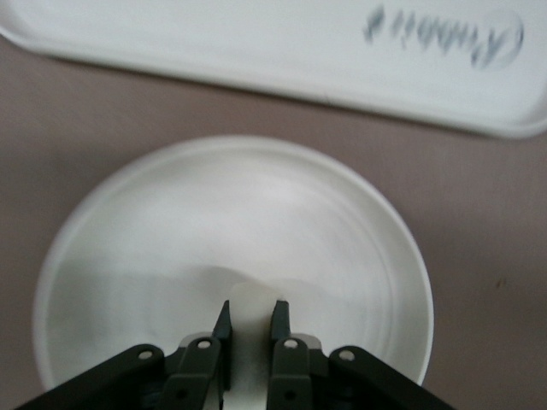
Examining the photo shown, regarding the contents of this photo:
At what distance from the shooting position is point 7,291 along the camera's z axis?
18.3 centimetres

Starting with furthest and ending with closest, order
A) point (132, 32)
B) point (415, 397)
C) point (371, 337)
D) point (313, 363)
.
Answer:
point (371, 337), point (132, 32), point (313, 363), point (415, 397)

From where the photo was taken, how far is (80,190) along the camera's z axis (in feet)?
0.581

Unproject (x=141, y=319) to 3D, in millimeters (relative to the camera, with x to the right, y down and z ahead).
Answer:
(-75, 62, 184)

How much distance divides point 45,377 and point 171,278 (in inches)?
3.63

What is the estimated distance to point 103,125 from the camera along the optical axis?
0.565ft

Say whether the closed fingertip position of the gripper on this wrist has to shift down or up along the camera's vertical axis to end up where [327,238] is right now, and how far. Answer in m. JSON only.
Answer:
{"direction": "up", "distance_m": 0.046}

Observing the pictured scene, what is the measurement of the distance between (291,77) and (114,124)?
3.76 inches

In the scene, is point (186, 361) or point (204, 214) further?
point (204, 214)

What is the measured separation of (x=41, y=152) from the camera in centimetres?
17.2

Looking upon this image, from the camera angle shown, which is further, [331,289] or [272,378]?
[331,289]

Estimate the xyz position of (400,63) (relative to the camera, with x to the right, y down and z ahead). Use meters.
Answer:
(0.066, -0.077, 0.174)

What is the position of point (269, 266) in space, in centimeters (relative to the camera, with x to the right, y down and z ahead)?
(-0.4, 3.2, 18.3)

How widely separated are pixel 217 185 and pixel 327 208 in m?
0.059

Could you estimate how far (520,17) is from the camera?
174 millimetres

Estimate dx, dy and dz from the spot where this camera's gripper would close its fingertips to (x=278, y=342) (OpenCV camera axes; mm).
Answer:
(11, -14, -45)

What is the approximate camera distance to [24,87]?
0.167 metres

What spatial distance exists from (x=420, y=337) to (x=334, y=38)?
0.543 ft

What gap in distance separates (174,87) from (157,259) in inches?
3.60

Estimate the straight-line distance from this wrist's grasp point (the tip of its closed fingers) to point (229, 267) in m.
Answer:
0.038

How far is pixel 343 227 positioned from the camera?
17.8cm

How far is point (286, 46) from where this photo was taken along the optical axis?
0.552 feet

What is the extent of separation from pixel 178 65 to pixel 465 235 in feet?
0.607

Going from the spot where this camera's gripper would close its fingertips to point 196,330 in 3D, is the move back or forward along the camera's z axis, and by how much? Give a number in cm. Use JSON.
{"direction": "forward", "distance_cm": 2.3}

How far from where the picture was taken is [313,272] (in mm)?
184

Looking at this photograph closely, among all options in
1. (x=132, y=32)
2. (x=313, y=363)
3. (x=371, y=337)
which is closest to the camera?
(x=313, y=363)

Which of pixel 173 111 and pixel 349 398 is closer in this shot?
pixel 349 398
